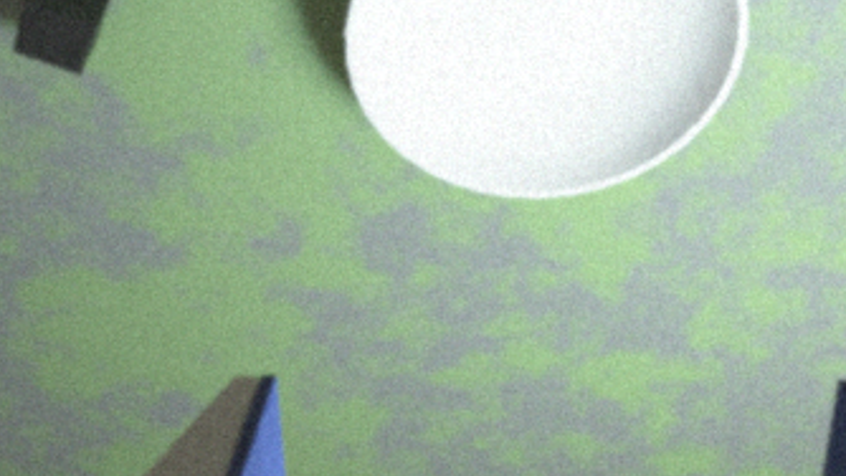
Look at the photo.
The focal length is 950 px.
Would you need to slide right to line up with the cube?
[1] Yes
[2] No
[2] No

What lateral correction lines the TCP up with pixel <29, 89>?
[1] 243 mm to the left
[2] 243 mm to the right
[1] 243 mm to the left

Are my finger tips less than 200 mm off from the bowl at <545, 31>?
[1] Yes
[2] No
[2] No

